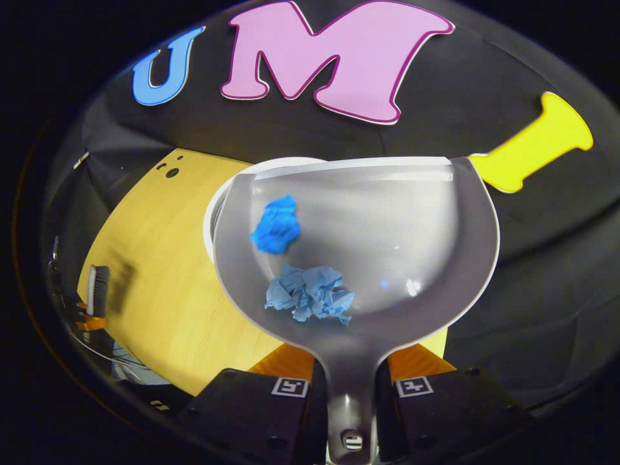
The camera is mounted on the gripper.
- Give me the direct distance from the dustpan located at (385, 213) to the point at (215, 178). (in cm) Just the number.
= 58.4
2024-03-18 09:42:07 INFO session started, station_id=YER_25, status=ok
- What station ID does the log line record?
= The log line records the station ID YER_25.
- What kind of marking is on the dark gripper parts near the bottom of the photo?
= They carry square black-and-white printed markers.
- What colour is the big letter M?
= Pink with a darker purple-pink edge
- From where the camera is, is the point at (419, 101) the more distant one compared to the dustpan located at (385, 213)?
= Yep.
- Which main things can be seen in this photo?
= Dustpan, crumpled paper pieces, large letters, brush, gripper fingers, wooden surface
